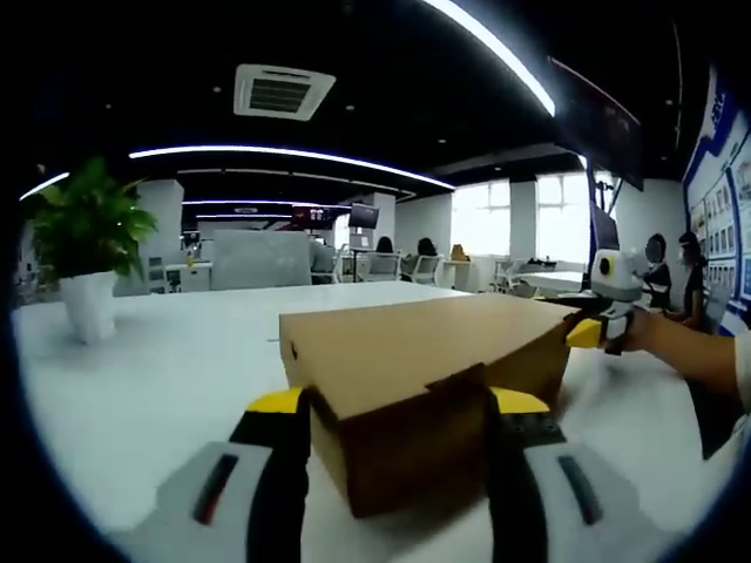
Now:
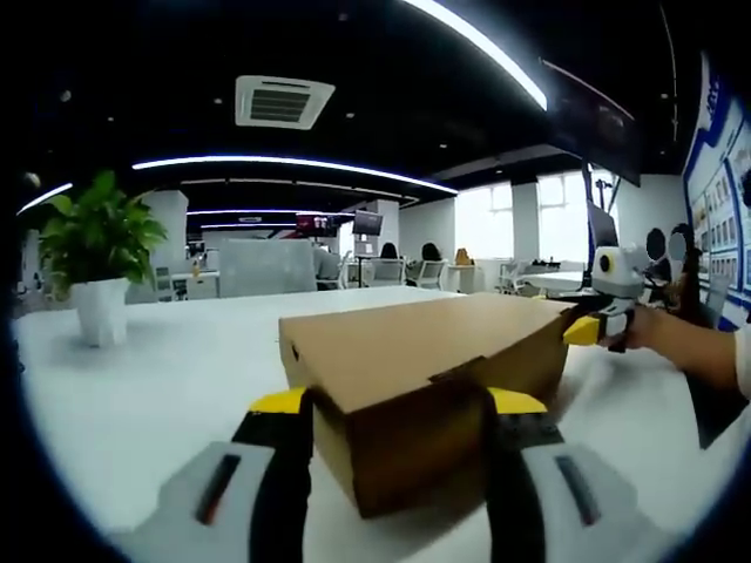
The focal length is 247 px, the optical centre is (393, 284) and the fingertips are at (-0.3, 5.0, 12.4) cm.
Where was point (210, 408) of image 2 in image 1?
[205, 407]
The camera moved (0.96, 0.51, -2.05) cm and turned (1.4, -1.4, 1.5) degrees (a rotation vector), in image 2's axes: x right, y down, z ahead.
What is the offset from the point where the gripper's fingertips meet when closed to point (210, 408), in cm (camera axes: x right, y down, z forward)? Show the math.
In image 1: (205, 407)
Lens distortion: too large to triangulate
Estimated depth ≈ 17.8 cm
Right of the camera ≈ -18.9 cm
Down from the camera ≈ 12.8 cm
From the fingertips = (right, down, depth) - fingertips = (-18.9, 12.8, 17.8) - (-0.3, 5.0, 12.4) = (-18.6, 7.8, 5.4) cm
Between the fingers? no
